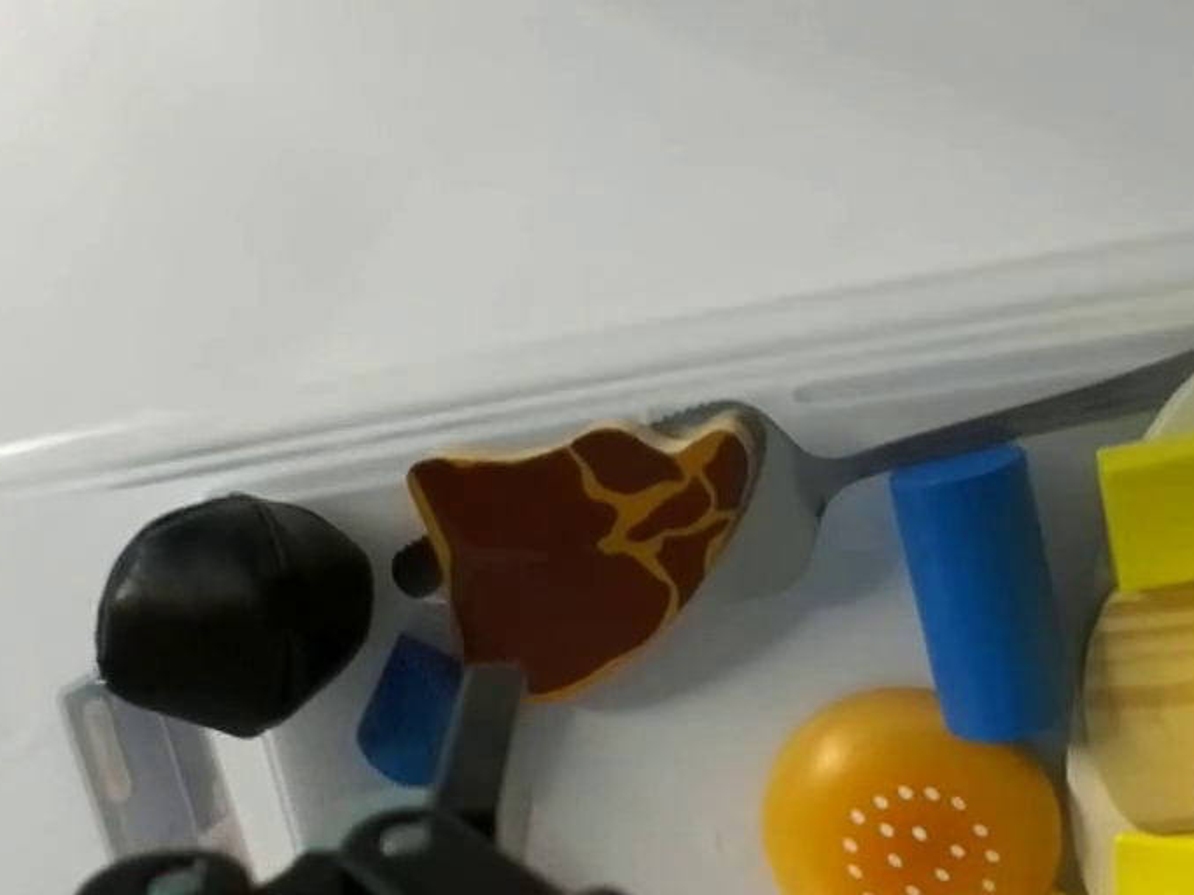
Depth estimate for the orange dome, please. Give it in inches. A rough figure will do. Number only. 11
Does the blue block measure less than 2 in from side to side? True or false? True
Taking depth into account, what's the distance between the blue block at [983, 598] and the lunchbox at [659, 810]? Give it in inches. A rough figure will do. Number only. 4
